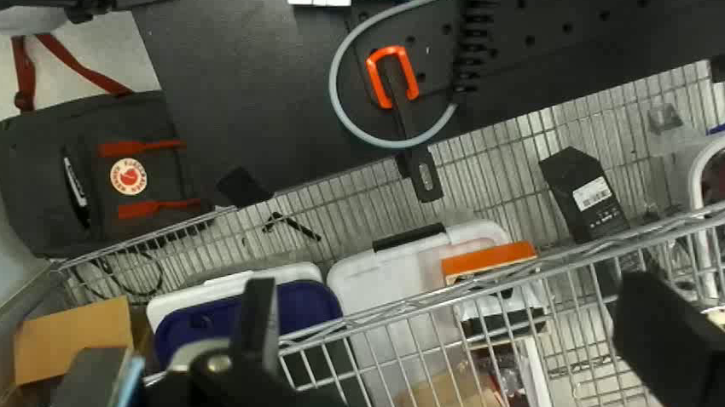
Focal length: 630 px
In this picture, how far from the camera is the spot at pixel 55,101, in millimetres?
It's roughly 1207 millimeters from the lens.
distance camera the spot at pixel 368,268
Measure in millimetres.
Around 979 millimeters.
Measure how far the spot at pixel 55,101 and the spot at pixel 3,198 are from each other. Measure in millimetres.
That's roughly 213 millimeters.
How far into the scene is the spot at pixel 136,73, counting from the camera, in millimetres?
Maybe 1191 millimeters.
